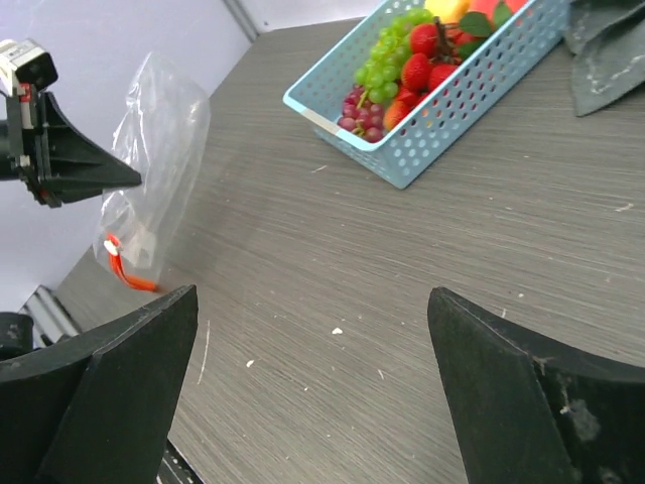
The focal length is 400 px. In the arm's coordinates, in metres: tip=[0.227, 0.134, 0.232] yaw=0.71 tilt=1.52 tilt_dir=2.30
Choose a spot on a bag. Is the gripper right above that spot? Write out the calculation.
Bag: pixel (161, 151)
Where the gripper would land: (445, 420)
Offset right in the image ≈ -0.232 m
Offset up in the image ≈ 0.282 m
Image right, in the arm's axes = (cos(yaw), sin(yaw)) = (cos(0.71), sin(0.71)) = (0.758, 0.652)
Image up, in the arm's axes = (-sin(yaw), cos(yaw)) = (-0.652, 0.758)
Move = offset right · image right + offset up · image up = -0.232 · (0.758, 0.652) + 0.282 · (-0.652, 0.758) = (-0.360, 0.062) m
New position = tip + move = (0.227, 0.134) + (-0.360, 0.062) = (-0.133, 0.196) m
Length of the move = √((-0.360)² + 0.062²) = 0.365 m
Lined up (within 0.02 m)? 0.365 ≥ 0.02, so no
